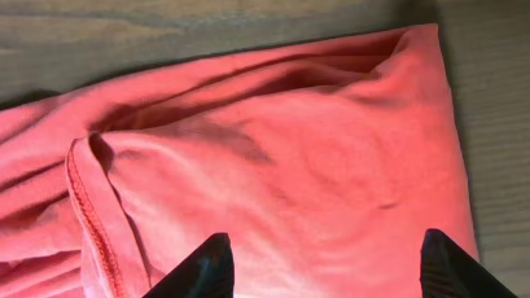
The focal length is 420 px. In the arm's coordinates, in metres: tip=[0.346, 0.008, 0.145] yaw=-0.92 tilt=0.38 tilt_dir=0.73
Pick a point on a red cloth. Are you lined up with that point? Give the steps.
Red cloth: pixel (283, 145)
Where the gripper would land: (333, 159)
Gap right in the image ≈ -0.028 m
Gap up in the image ≈ 0.008 m
Image right, in the arm's axes = (cos(yaw), sin(yaw)) = (cos(-0.92), sin(-0.92)) = (0.606, -0.796)
Image up, in the arm's axes = (-sin(yaw), cos(yaw)) = (0.796, 0.606)
Move = gap right · image right + gap up · image up = -0.028 · (0.606, -0.796) + 0.008 · (0.796, 0.606) = (-0.011, 0.027) m
New position = tip + move = (0.346, 0.008) + (-0.011, 0.027) = (0.335, 0.035) m
Distance to move = √((-0.011)² + 0.027²) = 0.029 m
Lined up (within 0.02 m)? 0.029 ≥ 0.02, so no
